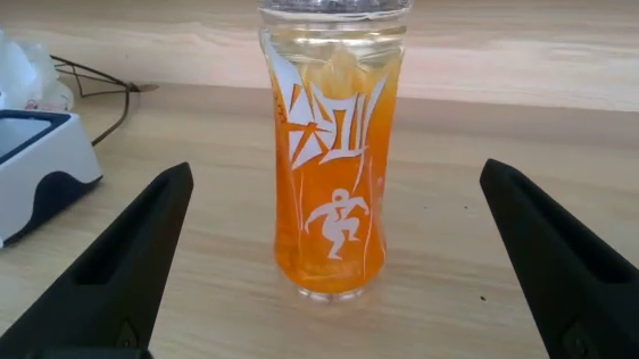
1. Camera-to-spot at (222, 168) range? No need to be exact.
About 39 centimetres.
2. Is the spot at (471, 173) nearer the camera than the spot at (589, 274) is?
No.
3. How far is the spot at (589, 274) from the spot at (19, 131)? No need to be exact.
About 39 centimetres.
4. Range to the spot at (19, 131)? No need to be exact.
About 31 centimetres.
5. From where this photo was taken, how far away is the spot at (129, 188)? No need to be exact.
About 35 centimetres.
